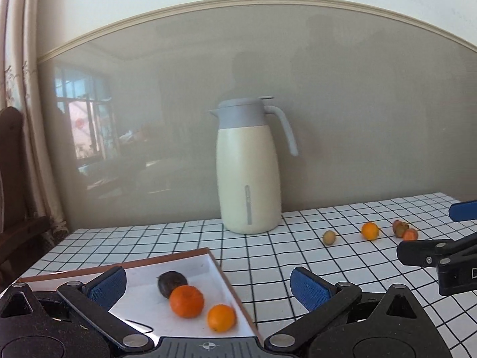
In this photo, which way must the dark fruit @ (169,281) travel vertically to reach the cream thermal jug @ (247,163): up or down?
Up.
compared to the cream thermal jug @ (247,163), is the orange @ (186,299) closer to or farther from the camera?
Closer.
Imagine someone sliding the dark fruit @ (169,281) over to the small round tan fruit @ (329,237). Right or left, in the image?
Right.
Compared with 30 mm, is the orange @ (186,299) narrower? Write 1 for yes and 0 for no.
0
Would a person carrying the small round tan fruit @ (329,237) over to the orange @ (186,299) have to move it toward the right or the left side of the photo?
Left.
